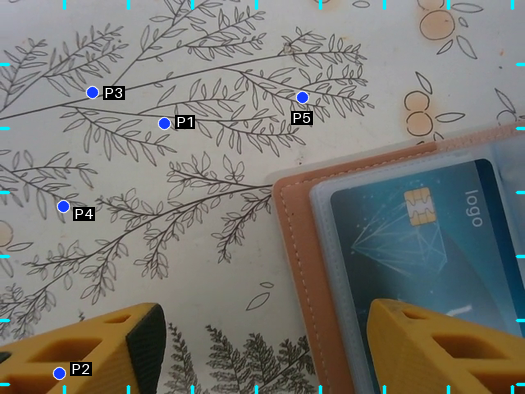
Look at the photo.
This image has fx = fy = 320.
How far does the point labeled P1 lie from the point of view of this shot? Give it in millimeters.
Close to 113 millimetres.

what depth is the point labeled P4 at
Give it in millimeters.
Somewhere near 111 millimetres.

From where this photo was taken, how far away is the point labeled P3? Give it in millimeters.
Its depth is about 113 millimetres.

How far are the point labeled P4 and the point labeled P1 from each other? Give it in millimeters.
45 millimetres

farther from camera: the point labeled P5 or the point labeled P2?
The point labeled P5 is the farther one.

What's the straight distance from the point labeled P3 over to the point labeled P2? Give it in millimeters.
Approximately 91 millimetres.

